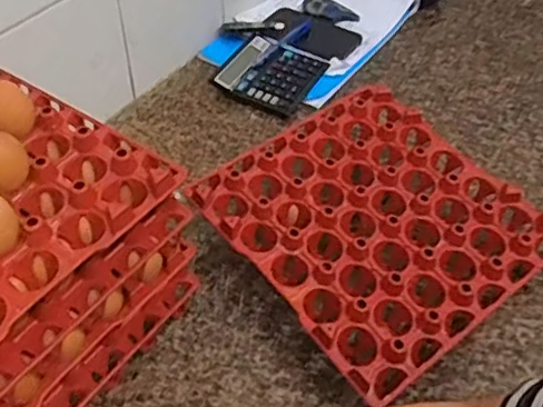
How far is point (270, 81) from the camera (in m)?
0.931
